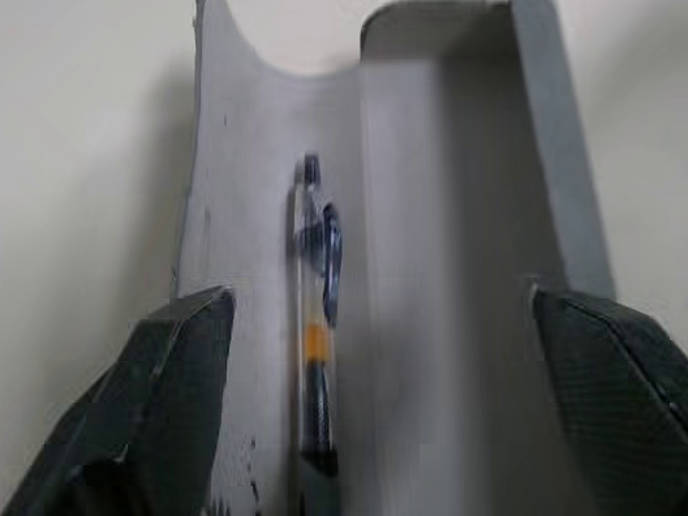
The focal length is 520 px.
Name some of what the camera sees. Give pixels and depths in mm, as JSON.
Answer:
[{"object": "pen", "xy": [314, 336], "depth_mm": 143}]

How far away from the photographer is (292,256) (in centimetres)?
15.5

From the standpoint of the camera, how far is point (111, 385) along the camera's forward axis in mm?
65

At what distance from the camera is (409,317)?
0.485 feet

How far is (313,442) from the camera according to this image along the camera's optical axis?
0.133 meters

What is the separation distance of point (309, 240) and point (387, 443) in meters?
0.062

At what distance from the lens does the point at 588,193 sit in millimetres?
126

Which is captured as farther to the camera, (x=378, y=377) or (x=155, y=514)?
(x=378, y=377)

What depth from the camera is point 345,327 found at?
148 millimetres

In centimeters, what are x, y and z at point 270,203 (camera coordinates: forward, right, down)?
(16.0, -2.3, -1.7)

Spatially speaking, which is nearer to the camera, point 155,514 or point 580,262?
point 155,514

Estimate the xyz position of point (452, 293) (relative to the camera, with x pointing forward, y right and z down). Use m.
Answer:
(0.148, 0.031, 0.010)

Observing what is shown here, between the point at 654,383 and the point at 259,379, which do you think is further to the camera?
the point at 259,379

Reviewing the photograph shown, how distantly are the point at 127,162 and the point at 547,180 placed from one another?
0.454 ft

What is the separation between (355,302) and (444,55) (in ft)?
0.291

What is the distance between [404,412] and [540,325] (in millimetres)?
54

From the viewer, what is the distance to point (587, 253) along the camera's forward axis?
0.119m

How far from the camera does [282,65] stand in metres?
0.187
